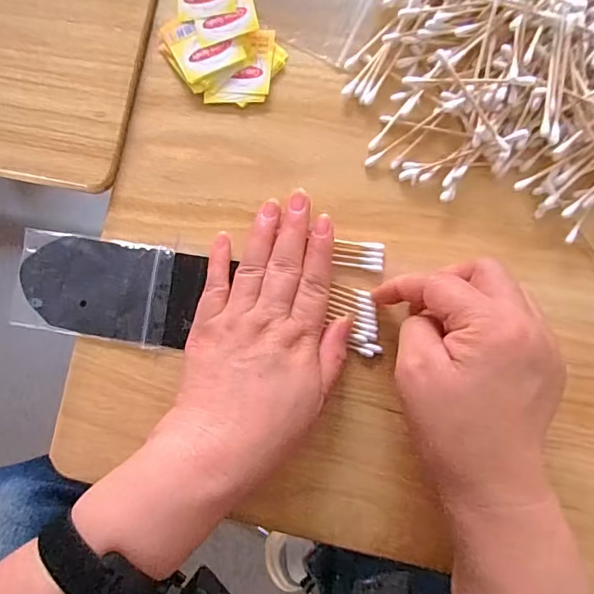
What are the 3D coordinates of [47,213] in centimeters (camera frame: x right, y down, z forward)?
(-43.7, -14.7, 82.0)

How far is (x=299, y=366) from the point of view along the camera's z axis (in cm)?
27.8

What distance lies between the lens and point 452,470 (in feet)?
0.83

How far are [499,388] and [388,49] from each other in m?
0.21

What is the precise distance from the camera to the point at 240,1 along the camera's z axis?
0.31 metres

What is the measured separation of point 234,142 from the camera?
1.052 ft

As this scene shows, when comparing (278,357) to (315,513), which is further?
(315,513)

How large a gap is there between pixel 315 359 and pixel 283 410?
1.46 inches

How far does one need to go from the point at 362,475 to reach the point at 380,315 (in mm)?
97

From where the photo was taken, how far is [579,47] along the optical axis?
12.62 inches

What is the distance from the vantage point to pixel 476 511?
0.25m

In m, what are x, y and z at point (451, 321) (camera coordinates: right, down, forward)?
(0.075, 0.012, 0.269)

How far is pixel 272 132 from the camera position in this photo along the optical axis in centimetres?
32.2

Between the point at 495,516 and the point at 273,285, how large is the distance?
155 mm

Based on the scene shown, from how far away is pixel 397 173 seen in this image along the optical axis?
0.33 meters

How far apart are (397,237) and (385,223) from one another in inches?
0.43

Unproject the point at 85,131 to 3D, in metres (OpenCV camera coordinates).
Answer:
(-0.136, -0.106, 0.304)

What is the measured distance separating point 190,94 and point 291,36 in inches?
2.92

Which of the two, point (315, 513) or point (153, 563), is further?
point (315, 513)

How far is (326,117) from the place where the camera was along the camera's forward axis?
326 millimetres

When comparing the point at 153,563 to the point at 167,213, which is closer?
the point at 153,563
